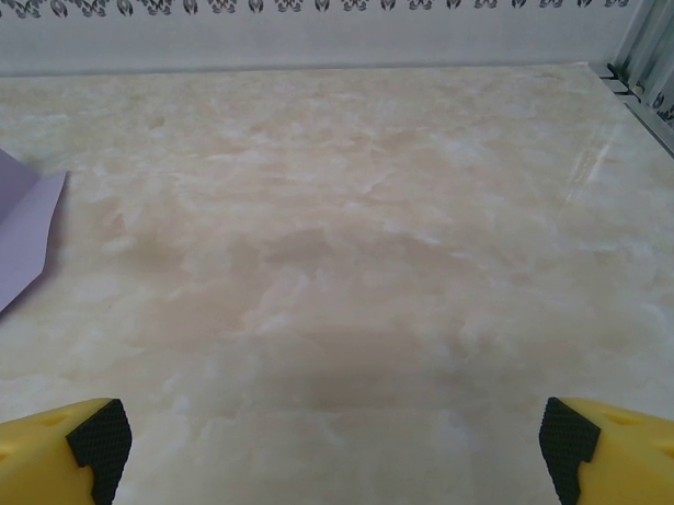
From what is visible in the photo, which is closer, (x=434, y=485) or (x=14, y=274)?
(x=434, y=485)

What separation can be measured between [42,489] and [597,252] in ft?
0.857

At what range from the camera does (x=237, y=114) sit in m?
0.341

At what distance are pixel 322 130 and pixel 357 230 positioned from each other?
109 millimetres

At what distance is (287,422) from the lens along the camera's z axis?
17.7 cm

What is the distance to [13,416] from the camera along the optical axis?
178 mm

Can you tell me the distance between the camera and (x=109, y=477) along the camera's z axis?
0.281ft

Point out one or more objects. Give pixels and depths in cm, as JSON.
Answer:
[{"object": "plane", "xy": [16, 244], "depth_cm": 24.6}]

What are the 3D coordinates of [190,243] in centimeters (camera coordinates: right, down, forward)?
(-8.4, -0.5, 24.6)

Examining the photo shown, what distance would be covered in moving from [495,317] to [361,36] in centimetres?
31.6

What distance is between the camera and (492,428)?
0.174 metres

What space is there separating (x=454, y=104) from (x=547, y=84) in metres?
0.092

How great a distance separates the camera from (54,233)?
0.253 metres

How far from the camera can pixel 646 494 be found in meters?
0.064

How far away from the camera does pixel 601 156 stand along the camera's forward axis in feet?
0.988

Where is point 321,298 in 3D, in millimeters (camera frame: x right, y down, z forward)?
(-8, 23, 219)

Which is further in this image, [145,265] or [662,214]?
[662,214]

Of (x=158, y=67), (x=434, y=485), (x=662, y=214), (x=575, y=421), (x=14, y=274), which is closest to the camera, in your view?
(x=575, y=421)
